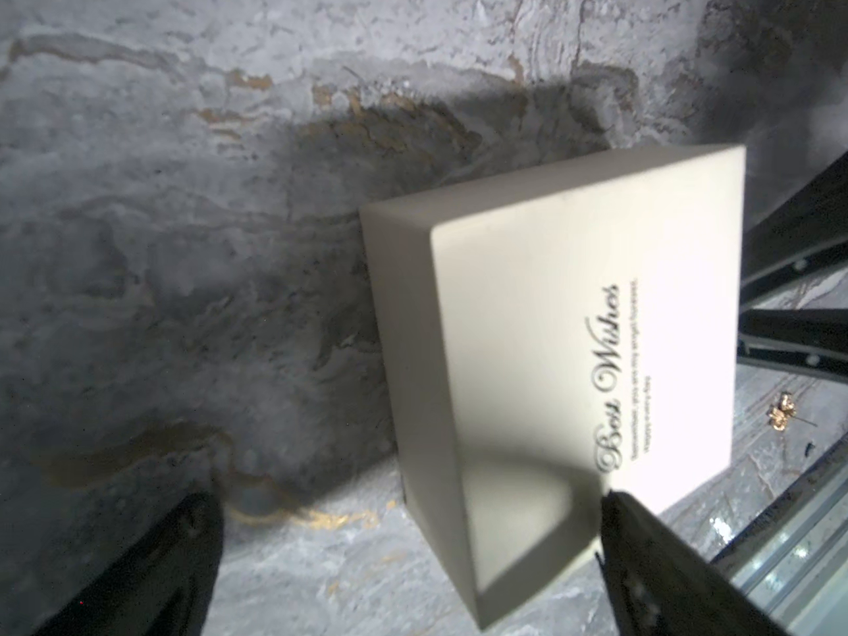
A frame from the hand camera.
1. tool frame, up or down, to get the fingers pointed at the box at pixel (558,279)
up
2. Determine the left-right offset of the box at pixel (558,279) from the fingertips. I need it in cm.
2.7 to the right
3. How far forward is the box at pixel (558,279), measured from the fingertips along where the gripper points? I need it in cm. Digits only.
1.0
